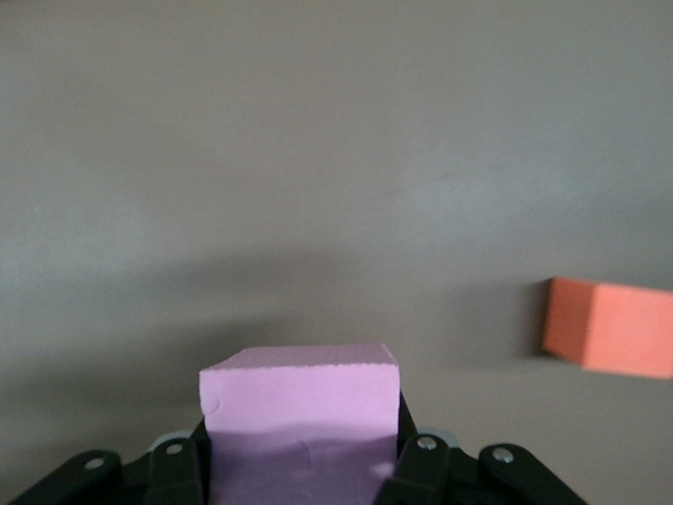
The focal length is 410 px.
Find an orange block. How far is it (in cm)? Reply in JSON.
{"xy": [613, 328], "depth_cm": 27.7}
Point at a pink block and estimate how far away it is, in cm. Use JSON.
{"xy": [302, 418], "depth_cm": 12.5}
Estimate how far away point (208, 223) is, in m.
0.337
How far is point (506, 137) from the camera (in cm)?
33.2
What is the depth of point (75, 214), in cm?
33.8
